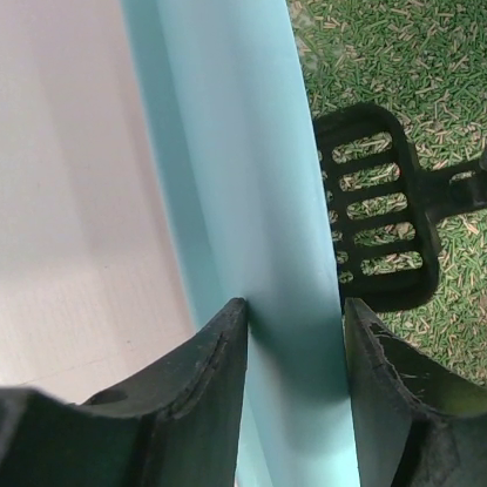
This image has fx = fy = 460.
(1) left or right of the gripper, the black slotted scoop at x=412, y=196?
Solution: right
(2) Quick check: fingertips to the black slotted scoop at x=412, y=196, along the approach axis, how far? In centimeters, please.
Solution: 7 centimetres
